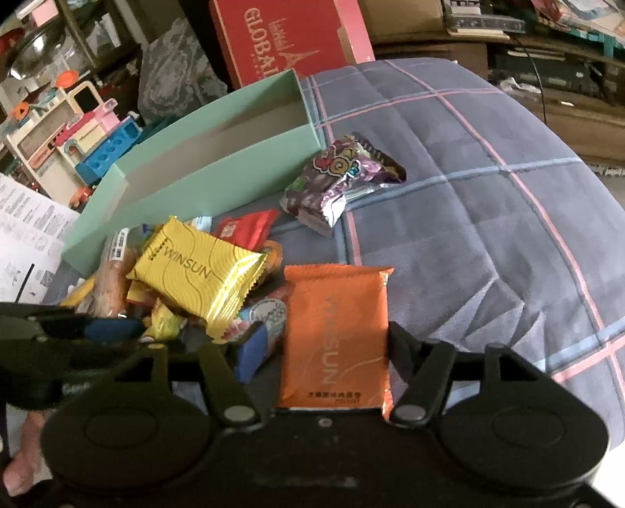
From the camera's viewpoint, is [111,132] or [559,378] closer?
[559,378]

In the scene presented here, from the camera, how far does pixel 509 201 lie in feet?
0.63

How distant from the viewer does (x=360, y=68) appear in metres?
0.45

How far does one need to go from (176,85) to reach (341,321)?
114.4 centimetres

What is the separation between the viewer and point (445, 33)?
1.617 feet

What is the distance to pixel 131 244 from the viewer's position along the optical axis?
265 millimetres

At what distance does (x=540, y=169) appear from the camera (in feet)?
0.67

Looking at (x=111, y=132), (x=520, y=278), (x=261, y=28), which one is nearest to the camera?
(x=520, y=278)

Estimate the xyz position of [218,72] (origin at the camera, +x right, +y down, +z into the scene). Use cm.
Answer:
(-35.4, -62.5, 78.5)

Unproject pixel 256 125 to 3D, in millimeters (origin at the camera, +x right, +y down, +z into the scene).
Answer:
(-103, -203, 403)

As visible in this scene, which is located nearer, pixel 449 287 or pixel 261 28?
pixel 449 287

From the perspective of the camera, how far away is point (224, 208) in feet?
0.94

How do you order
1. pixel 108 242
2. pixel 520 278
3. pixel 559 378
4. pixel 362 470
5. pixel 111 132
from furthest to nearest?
pixel 111 132
pixel 108 242
pixel 520 278
pixel 559 378
pixel 362 470

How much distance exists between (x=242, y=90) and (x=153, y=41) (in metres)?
1.21

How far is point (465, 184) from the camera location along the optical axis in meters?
0.21

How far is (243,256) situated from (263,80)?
0.34 m

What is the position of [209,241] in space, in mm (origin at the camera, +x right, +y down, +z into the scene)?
(-85, -13, 204)

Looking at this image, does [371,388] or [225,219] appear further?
[225,219]

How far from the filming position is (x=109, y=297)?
22.6 centimetres

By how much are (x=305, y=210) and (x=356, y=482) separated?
0.20 metres

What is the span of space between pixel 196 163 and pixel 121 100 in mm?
1044

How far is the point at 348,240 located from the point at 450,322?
3.84 inches

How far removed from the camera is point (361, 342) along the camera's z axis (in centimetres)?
12.4
